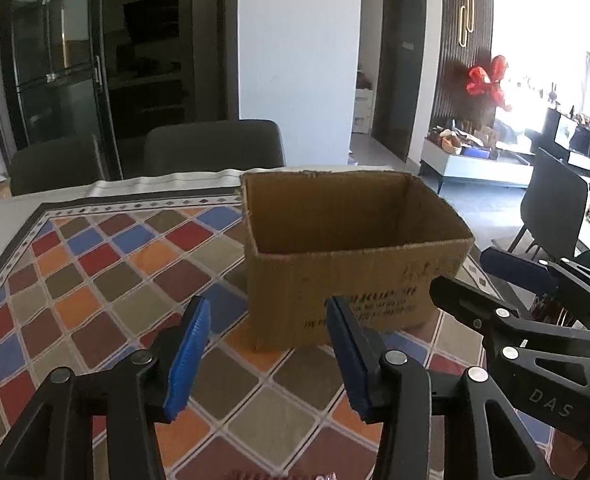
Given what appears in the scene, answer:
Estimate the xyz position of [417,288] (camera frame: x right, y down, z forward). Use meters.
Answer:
(0.131, 0.052, 0.287)

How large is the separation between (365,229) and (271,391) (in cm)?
25.3

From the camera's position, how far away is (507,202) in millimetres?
2362

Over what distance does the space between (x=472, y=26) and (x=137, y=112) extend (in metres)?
3.59

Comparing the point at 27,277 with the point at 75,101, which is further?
the point at 75,101

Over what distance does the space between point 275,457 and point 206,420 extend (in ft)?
0.26

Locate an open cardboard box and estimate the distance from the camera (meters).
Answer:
(346, 280), 0.253 meters

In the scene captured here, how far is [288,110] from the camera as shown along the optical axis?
1.35 metres

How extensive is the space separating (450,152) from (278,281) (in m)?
2.36

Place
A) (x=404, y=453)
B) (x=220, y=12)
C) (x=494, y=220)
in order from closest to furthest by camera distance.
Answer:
(x=404, y=453), (x=220, y=12), (x=494, y=220)

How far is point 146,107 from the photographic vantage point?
8.962 ft

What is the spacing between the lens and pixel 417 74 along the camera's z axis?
8.094 ft

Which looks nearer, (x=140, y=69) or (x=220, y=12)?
(x=220, y=12)

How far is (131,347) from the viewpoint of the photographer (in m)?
0.29

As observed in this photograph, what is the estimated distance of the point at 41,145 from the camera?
1.998 ft

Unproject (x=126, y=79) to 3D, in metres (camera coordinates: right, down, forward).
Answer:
(-1.949, -1.899, 2.608)

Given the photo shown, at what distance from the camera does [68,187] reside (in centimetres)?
66.9

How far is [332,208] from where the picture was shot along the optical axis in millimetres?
377
